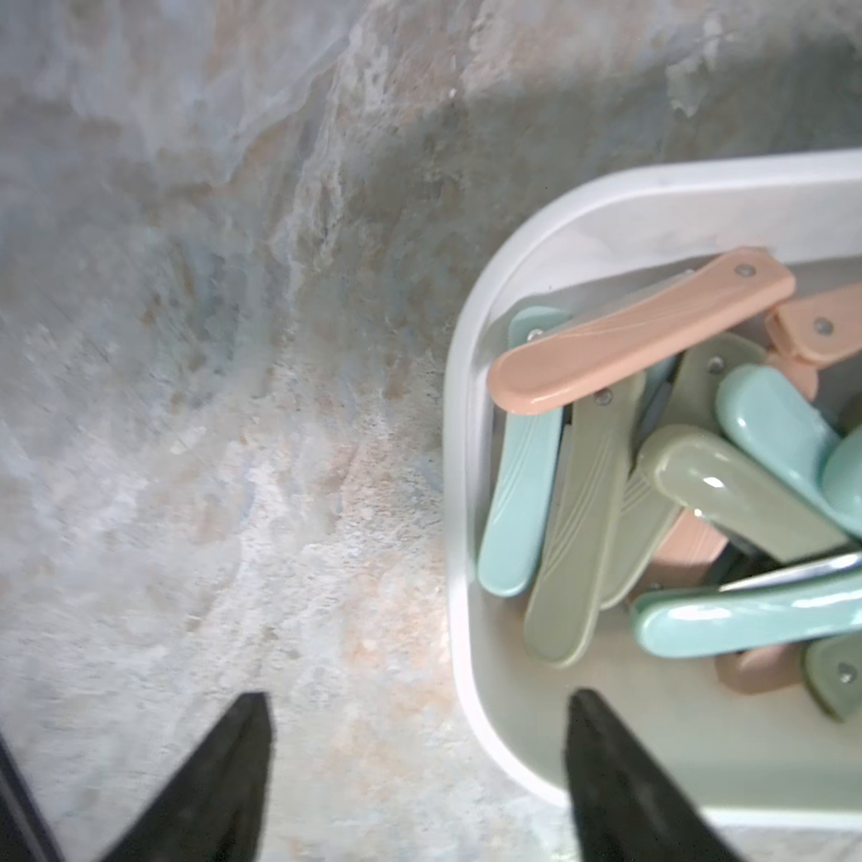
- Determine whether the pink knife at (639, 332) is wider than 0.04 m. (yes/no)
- No.
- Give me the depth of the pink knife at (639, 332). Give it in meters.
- About 0.154 m.
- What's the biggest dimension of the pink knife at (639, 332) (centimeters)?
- About 10.1 cm.
